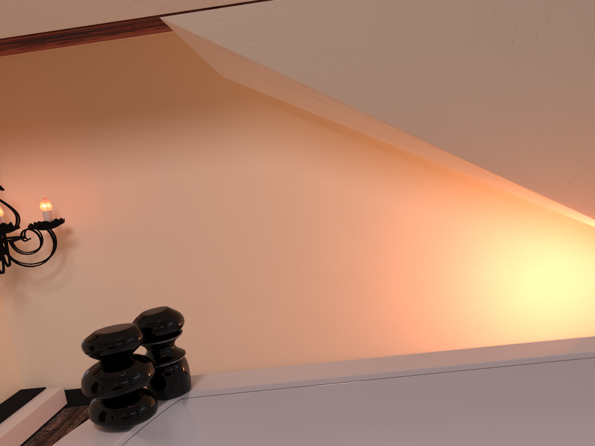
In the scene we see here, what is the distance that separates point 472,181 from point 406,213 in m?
0.37

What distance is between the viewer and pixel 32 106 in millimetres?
2676

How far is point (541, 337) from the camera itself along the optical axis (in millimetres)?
2726

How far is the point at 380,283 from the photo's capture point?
2718 millimetres

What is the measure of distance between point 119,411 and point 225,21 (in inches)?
37.7

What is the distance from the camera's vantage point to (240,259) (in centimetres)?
274

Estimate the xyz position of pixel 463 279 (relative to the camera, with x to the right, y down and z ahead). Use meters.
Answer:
(0.87, 0.19, 2.69)

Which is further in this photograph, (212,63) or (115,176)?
(115,176)

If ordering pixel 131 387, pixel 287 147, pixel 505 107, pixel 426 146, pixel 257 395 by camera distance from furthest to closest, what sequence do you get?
pixel 287 147 → pixel 426 146 → pixel 505 107 → pixel 257 395 → pixel 131 387

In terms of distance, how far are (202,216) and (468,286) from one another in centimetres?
144

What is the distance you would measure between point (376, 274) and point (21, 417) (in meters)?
1.92

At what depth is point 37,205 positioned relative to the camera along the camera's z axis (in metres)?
2.75

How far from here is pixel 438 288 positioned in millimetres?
2708

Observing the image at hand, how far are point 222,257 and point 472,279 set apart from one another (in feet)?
4.33

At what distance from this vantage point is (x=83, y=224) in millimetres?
2749

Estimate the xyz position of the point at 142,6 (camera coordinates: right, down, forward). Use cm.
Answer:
(-38, -58, 126)

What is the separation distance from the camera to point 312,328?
279 centimetres

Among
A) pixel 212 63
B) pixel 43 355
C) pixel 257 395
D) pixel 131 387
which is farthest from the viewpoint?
pixel 43 355

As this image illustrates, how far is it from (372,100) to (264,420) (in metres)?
0.92

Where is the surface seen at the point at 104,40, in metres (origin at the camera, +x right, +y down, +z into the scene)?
(-0.53, -0.56, 1.42)

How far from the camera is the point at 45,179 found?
8.94 feet

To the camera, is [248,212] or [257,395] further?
[248,212]
